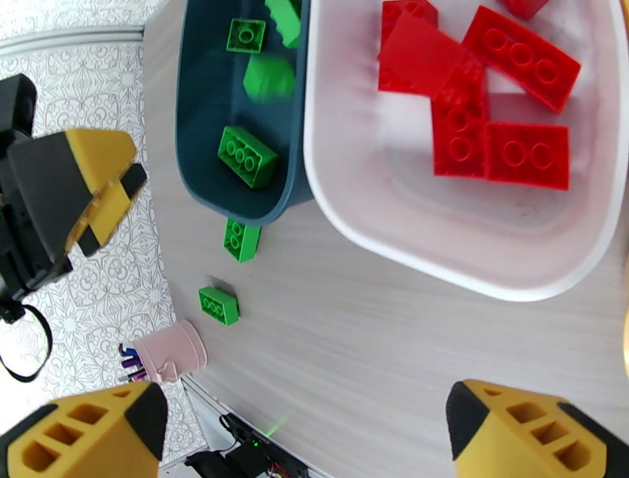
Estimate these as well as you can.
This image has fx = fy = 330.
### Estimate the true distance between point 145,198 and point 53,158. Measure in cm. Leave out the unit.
53.7

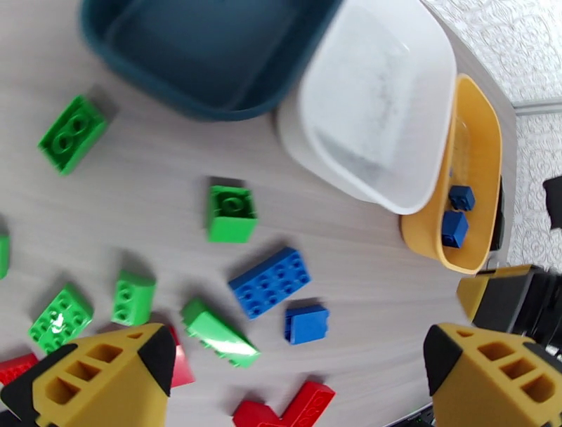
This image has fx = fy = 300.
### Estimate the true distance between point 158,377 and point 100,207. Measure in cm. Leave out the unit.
15.2

